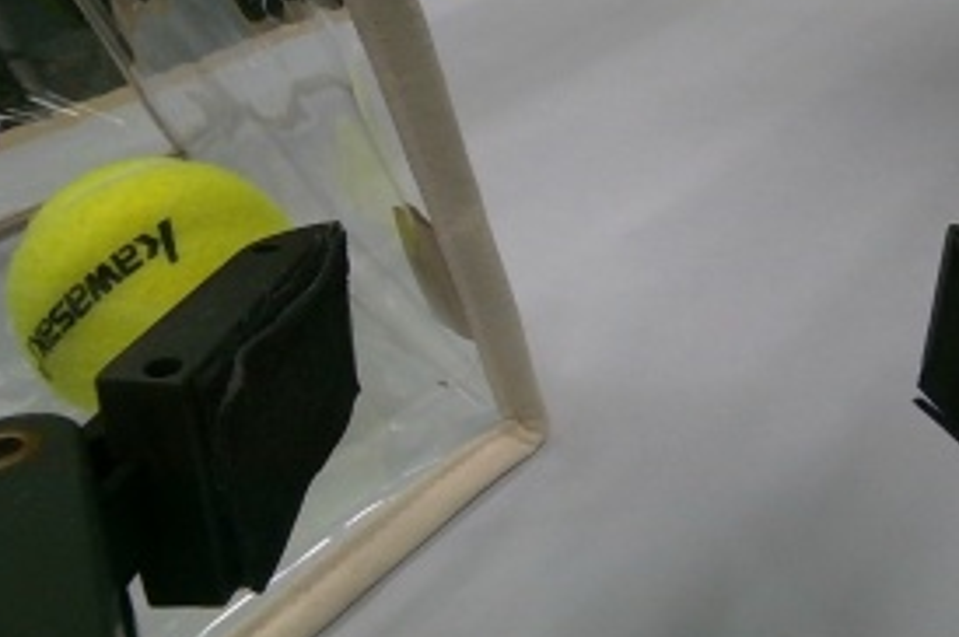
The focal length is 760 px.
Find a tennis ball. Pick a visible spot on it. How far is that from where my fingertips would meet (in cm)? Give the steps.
Where the fingertips would meet: at (656, 280), depth ≈ 11.2 cm
Tennis ball: at (148, 222), depth ≈ 16.6 cm
Ahead = object depth − fingertip depth = 16.6 − 11.2 = 5.4 cm
Right of the fingertips ≈ -10.6 cm
Down from the fingertips ≈ -1.2 cm
Distance = √(ahead² + right² + down²) = √(5.4² + (-10.6)² + (-1.2)²) = 12.0 cm
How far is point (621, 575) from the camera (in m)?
0.15
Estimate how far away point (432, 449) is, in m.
0.18
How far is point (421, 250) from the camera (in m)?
0.16
